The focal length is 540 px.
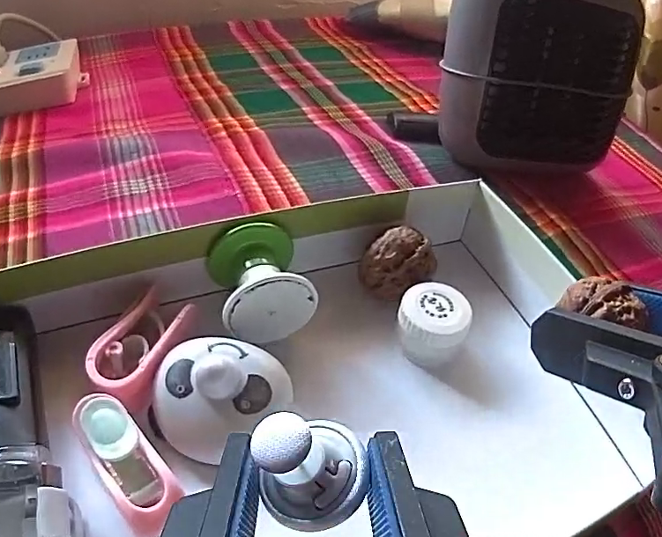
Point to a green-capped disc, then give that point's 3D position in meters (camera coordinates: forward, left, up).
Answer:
(263, 290), at (0.177, 0.022, -0.007)

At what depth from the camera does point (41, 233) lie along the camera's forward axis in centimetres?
23.0

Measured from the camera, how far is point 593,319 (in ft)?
0.433

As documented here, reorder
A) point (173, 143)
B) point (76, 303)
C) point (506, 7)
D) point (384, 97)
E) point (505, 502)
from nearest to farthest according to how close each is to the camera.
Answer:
point (505, 502) < point (76, 303) < point (506, 7) < point (173, 143) < point (384, 97)

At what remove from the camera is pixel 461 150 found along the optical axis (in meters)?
0.294

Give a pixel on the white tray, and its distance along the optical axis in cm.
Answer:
(523,233), 21.2 cm

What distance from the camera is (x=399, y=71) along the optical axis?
41.4 cm

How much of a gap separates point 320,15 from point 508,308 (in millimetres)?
430

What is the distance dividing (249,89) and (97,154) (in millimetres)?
126

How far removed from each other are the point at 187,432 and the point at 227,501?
0.242 feet

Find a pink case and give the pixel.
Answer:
(127, 462)

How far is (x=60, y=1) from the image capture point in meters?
0.420

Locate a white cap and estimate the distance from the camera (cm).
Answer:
(433, 319), 19.0 cm

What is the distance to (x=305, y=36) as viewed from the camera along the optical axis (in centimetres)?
45.8

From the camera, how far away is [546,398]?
191mm

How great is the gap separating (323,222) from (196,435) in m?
0.096

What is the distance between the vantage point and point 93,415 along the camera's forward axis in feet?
0.469

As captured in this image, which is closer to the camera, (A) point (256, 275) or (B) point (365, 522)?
(B) point (365, 522)

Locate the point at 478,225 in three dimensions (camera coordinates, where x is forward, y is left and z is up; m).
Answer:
(0.237, -0.066, 0.020)

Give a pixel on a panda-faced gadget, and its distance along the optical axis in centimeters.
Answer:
(218, 386), 15.7 centimeters

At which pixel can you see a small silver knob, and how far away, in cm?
(306, 479), 10.2 cm

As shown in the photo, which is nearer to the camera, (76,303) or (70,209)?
(76,303)

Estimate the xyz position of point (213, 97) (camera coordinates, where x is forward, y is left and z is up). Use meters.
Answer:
(0.349, 0.078, 0.117)
